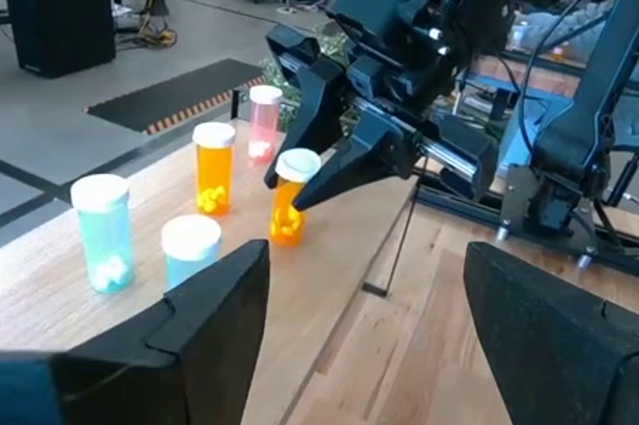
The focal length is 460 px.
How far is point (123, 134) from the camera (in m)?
2.440
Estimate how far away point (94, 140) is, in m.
2.350
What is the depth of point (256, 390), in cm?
21.7
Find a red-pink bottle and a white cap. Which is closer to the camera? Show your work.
Red-pink bottle: pixel (266, 94), depth ≈ 38.2 cm
White cap: pixel (100, 188), depth ≈ 23.1 cm
Compare the depths: 23.1 < 38.2
Closer: white cap
